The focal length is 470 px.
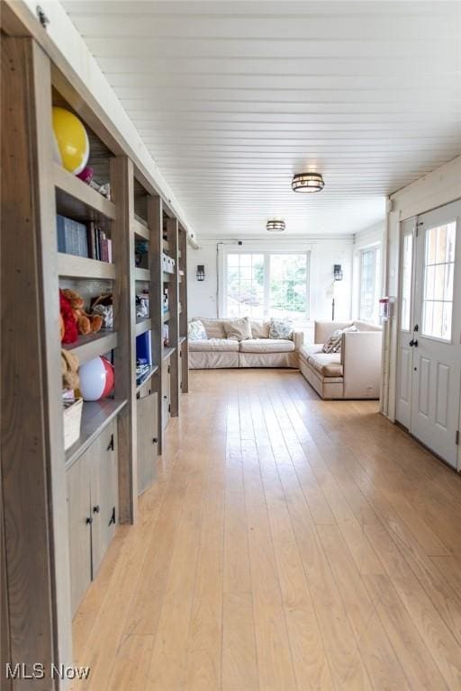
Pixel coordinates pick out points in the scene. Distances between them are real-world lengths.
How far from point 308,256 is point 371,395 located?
3.87m

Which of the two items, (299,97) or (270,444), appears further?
(270,444)

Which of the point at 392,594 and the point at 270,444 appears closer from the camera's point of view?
the point at 392,594

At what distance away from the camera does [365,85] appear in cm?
226

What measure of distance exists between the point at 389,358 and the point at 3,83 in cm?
442

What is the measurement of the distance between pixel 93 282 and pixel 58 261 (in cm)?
136

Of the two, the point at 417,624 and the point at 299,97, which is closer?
the point at 417,624

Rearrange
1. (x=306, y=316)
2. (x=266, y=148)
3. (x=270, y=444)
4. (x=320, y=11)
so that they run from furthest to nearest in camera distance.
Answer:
(x=306, y=316), (x=270, y=444), (x=266, y=148), (x=320, y=11)

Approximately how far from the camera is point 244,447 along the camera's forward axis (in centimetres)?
406

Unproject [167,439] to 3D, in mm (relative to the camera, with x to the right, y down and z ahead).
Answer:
(-581, 861, 4289)

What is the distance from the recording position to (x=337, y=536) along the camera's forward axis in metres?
2.57

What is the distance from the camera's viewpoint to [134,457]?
2734 millimetres

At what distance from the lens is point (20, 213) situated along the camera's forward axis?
1354 millimetres

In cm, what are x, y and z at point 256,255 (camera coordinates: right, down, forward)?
(49, -171, 896)

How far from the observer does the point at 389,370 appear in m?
4.95

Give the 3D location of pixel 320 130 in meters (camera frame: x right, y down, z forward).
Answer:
(0.56, -1.33, 2.91)

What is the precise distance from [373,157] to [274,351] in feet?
15.6

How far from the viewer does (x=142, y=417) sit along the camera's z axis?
3.08 m

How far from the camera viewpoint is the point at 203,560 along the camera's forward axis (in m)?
2.35

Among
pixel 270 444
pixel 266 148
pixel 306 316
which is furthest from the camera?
pixel 306 316

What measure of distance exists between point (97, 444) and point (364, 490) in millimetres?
1878

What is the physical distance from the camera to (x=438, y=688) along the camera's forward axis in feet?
5.18

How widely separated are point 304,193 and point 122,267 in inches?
115
